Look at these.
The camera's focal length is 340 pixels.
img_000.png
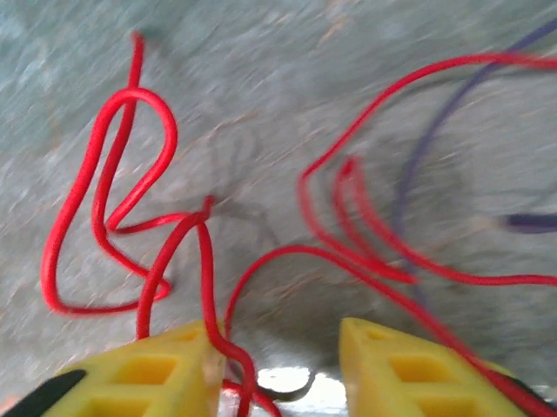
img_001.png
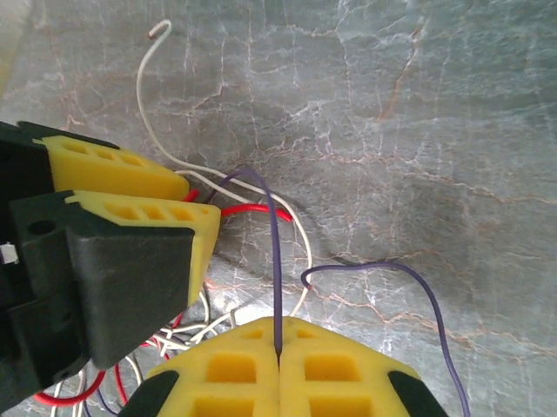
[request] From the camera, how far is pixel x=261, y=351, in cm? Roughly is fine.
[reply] 7 centimeters
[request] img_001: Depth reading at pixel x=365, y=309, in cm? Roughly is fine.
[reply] 14 centimeters
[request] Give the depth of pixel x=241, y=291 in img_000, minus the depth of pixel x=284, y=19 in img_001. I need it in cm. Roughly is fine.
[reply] -5 centimeters
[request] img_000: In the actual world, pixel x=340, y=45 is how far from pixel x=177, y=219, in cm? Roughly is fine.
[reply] 7 centimeters
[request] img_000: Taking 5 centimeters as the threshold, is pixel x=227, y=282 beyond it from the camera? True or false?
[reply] true
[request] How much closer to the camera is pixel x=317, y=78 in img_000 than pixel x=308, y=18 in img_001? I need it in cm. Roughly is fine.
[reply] 5 centimeters
